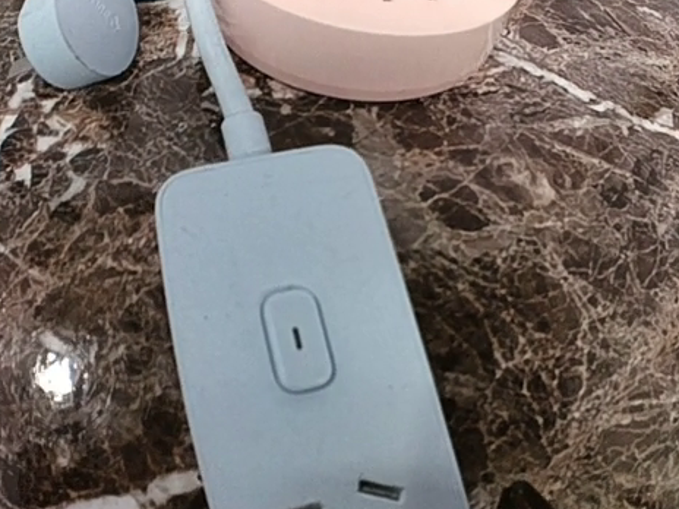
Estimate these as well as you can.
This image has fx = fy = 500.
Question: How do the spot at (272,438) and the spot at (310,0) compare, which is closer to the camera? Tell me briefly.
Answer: The spot at (272,438) is closer to the camera.

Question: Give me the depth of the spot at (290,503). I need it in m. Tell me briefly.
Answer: 0.077 meters.

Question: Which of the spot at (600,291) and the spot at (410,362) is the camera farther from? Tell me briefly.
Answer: Probably the spot at (600,291).

